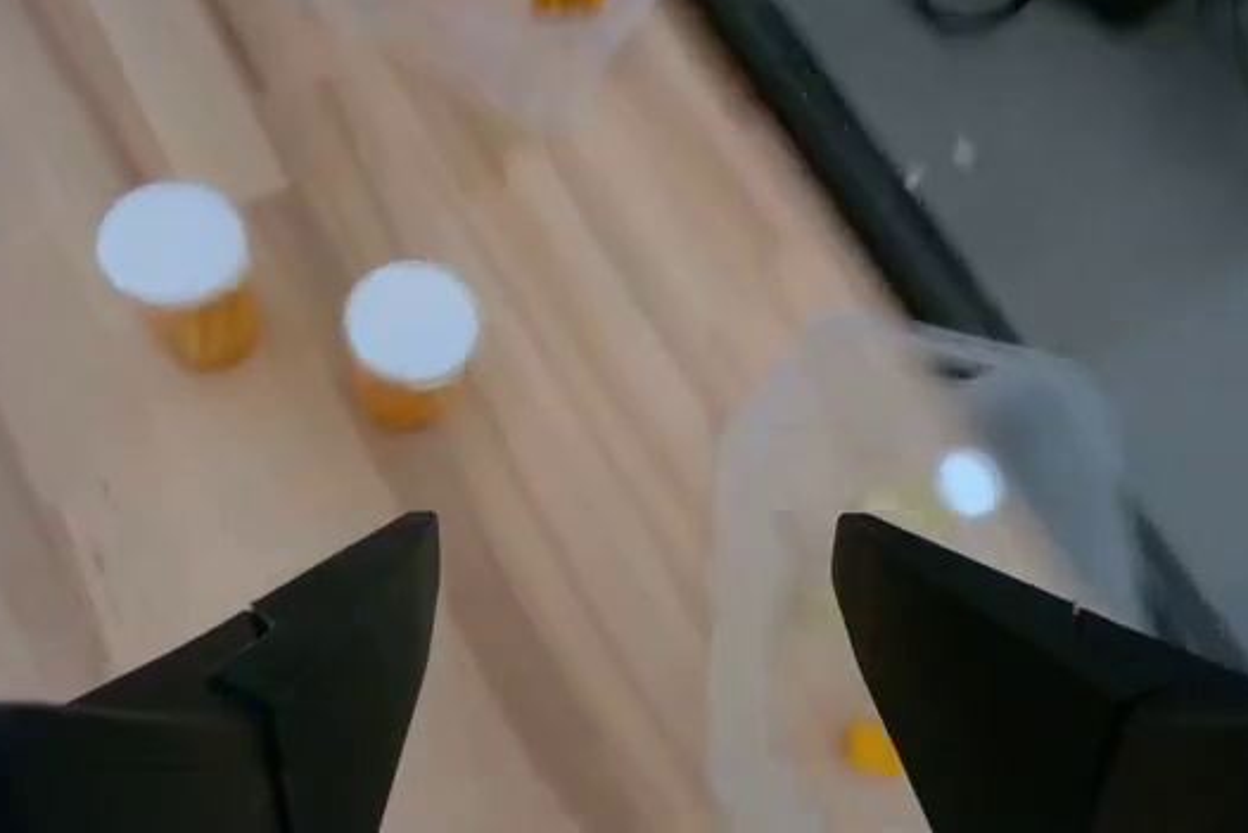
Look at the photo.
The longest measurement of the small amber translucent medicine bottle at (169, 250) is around 72 mm.
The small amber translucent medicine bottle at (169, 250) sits 245 mm from the camera.
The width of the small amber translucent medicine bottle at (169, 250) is 40 mm.
